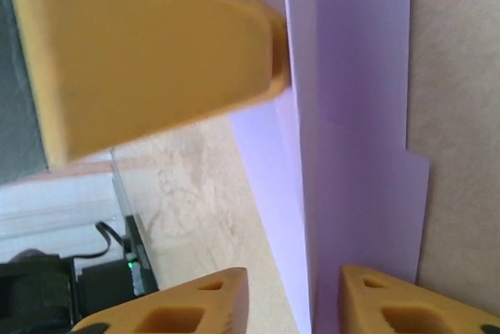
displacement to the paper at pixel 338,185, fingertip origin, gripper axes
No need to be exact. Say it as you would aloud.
one centimetre to the right, two centimetres up and two centimetres forward
